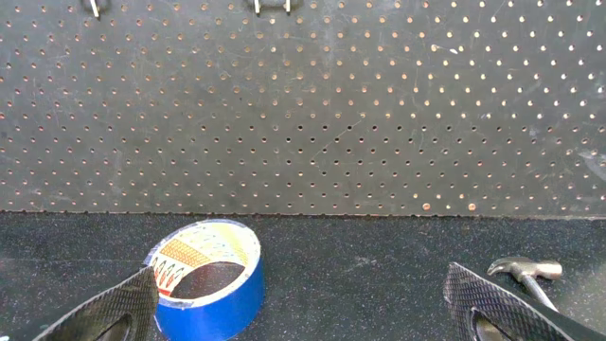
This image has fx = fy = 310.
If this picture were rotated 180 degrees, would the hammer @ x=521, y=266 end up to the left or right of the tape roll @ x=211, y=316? left
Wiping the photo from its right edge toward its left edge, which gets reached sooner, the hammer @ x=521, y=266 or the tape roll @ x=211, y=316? the hammer
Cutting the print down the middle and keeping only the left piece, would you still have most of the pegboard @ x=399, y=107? no
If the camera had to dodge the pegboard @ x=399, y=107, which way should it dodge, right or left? left
